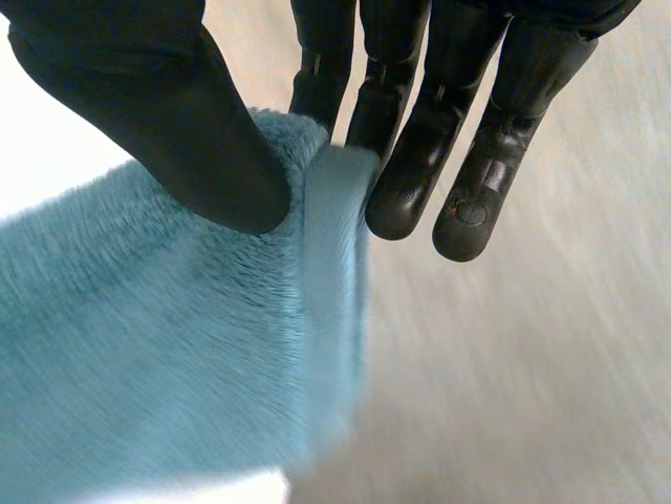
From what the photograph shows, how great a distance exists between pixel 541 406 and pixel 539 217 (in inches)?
12.12

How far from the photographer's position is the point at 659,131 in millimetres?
535

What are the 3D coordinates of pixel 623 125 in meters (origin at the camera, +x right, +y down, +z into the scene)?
(0.385, -0.163, 0.540)

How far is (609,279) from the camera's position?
0.59 m

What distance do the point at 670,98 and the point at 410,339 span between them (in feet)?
1.57

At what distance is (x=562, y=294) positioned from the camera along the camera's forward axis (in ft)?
2.01

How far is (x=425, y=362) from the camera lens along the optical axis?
0.68m

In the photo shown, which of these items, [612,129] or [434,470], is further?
[434,470]

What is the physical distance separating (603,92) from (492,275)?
284 millimetres

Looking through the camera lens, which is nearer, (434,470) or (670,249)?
(670,249)

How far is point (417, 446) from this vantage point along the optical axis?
71.9 cm

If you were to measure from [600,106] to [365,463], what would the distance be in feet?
2.23

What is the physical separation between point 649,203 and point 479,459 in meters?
0.48

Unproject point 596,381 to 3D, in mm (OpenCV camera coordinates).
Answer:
(409, 206, 634)

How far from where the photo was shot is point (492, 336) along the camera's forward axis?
2.123 ft

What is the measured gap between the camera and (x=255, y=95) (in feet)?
1.89

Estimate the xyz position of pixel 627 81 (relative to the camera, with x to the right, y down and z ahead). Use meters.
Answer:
(0.380, -0.215, 0.526)

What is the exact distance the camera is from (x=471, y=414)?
0.69m

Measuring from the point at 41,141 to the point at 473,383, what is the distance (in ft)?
2.14

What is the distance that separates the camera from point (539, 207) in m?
0.60

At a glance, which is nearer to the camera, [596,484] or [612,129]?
[612,129]
